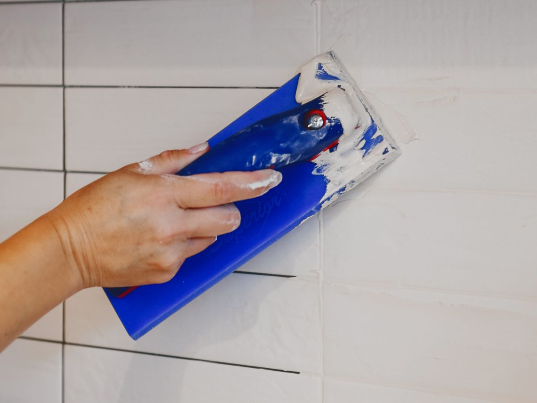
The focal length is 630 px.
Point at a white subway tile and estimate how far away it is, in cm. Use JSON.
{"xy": [220, 325], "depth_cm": 63.2}
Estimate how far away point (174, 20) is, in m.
0.614
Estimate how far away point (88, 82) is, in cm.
64.2
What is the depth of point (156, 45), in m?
0.621
